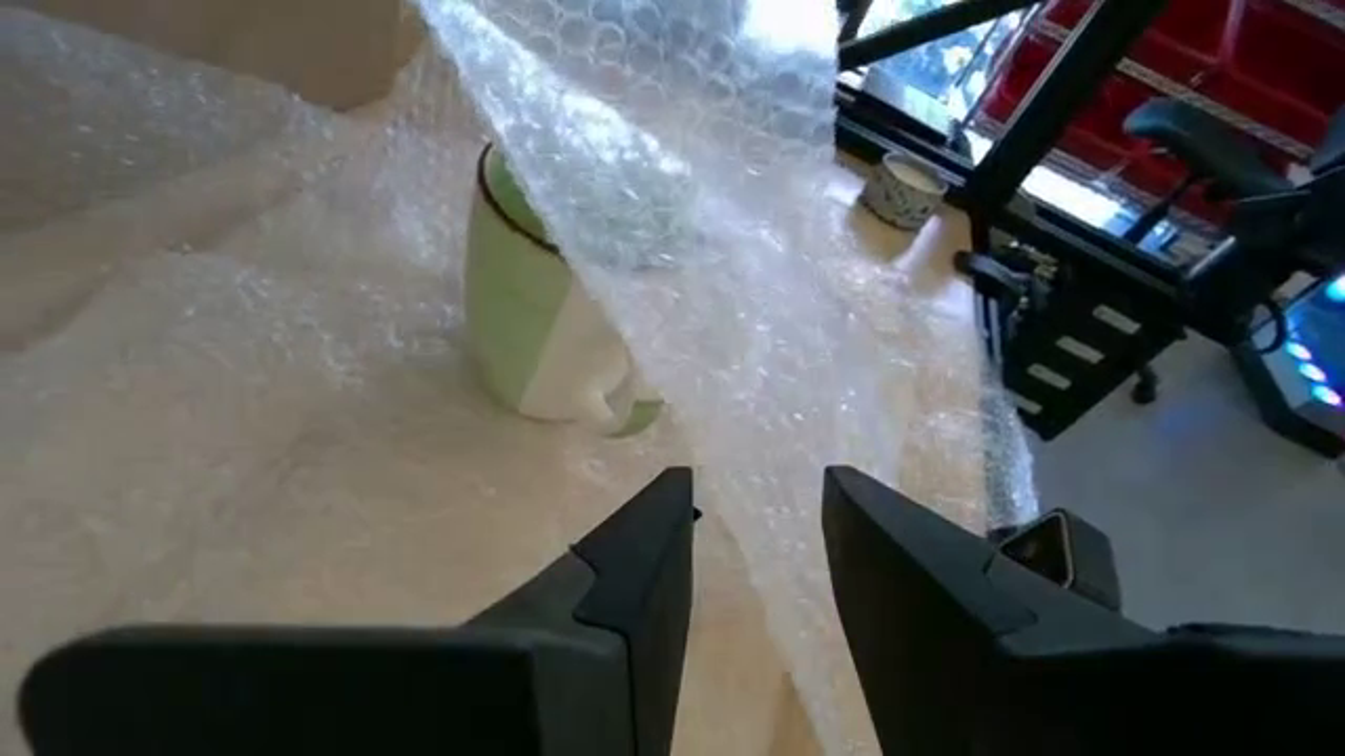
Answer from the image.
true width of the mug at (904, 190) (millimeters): 57
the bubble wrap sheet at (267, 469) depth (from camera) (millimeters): 251
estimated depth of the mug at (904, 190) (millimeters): 554
